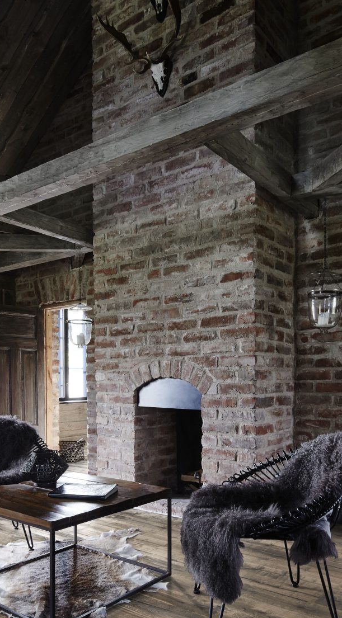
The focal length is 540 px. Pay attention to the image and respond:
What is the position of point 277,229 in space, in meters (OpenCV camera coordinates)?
(0.77, -0.54, 4.01)

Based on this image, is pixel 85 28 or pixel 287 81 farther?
pixel 85 28

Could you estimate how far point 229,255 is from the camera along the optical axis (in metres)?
3.84

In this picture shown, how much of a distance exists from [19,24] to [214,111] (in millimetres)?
3942

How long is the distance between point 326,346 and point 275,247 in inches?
32.4

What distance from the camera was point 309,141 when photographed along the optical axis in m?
4.34

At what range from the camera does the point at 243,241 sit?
3.78m

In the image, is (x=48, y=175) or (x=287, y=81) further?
(x=48, y=175)

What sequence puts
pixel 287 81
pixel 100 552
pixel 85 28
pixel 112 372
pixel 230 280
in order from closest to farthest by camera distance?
1. pixel 287 81
2. pixel 100 552
3. pixel 230 280
4. pixel 112 372
5. pixel 85 28

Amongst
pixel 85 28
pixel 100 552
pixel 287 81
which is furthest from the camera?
pixel 85 28

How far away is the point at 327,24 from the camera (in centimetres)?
439

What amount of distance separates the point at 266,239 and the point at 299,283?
0.58 meters

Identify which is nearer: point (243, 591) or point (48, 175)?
point (243, 591)

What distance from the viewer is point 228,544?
6.82 ft

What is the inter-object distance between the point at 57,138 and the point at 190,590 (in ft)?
17.8

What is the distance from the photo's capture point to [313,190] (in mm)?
3789

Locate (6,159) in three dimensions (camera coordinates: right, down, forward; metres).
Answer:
(-1.88, -1.66, 6.65)

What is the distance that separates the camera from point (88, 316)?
6123 mm

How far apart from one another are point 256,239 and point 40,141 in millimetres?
3992

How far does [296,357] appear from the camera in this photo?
4.14m

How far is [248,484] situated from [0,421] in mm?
1996

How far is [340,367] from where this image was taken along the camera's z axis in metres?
3.94

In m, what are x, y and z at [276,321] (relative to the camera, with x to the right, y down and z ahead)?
(0.76, 0.11, 3.89)
